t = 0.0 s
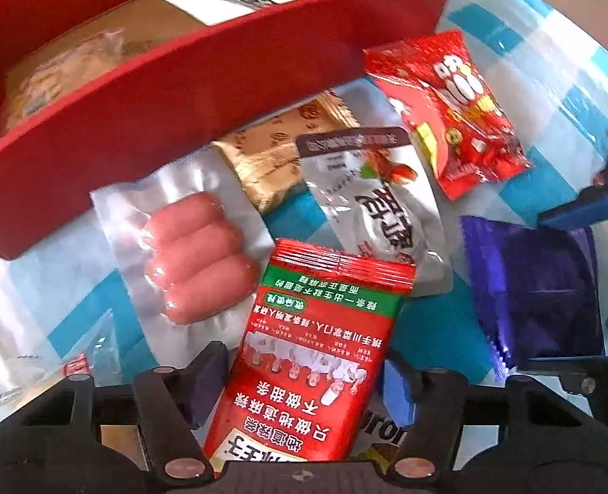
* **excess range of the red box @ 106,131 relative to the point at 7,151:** 1.0 inches
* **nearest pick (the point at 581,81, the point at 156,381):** the point at 156,381
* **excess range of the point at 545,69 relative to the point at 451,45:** 1.5 inches
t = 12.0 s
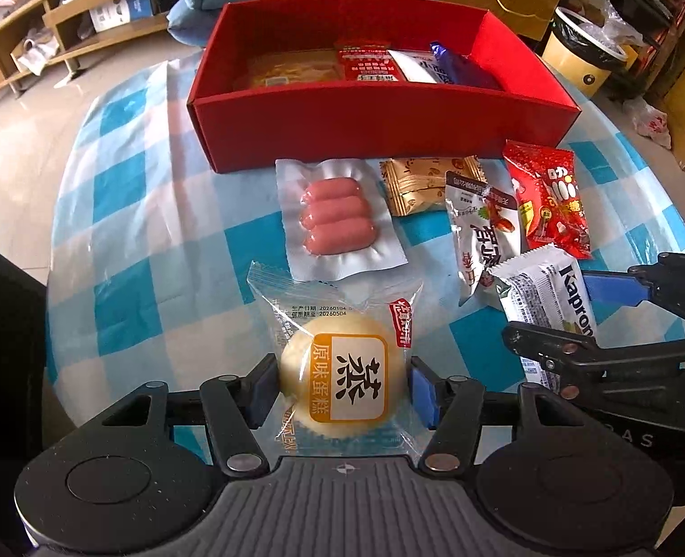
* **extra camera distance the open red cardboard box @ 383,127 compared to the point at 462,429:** 5.0 inches
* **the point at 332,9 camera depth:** 9.6 inches
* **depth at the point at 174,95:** 9.8 inches
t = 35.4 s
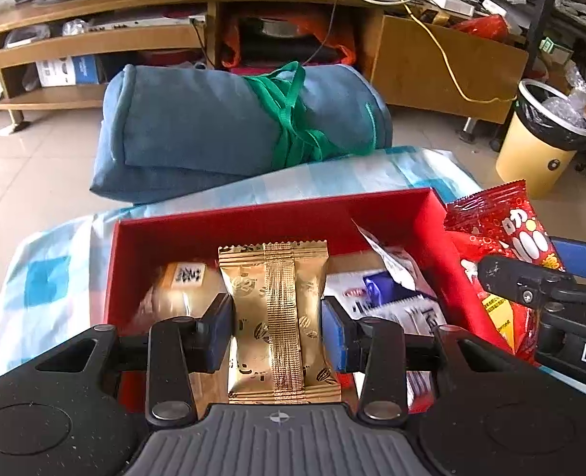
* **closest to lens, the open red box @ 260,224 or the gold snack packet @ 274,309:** the gold snack packet
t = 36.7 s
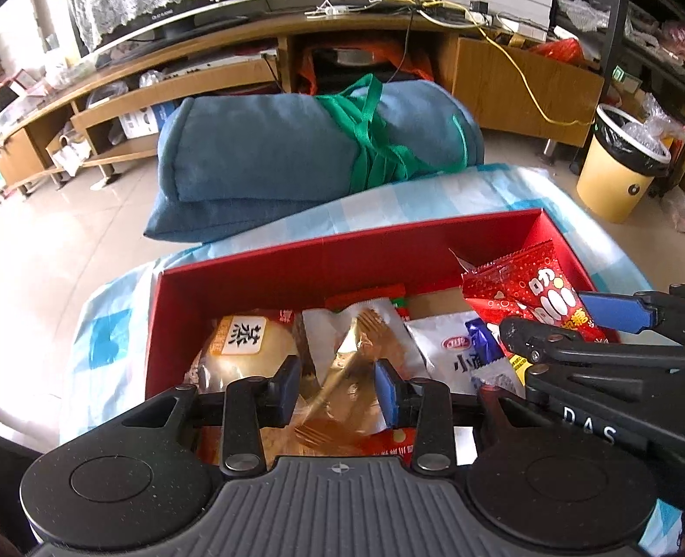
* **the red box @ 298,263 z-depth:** 7.7 inches
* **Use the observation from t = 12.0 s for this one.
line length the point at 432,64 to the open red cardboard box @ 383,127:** 5.0 inches
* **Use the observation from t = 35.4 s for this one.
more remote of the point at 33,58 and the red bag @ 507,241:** the point at 33,58
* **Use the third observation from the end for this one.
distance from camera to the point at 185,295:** 7.3 inches
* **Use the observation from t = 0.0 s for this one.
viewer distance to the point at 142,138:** 5.9 inches
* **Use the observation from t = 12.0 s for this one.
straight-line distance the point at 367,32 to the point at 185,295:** 11.7 inches
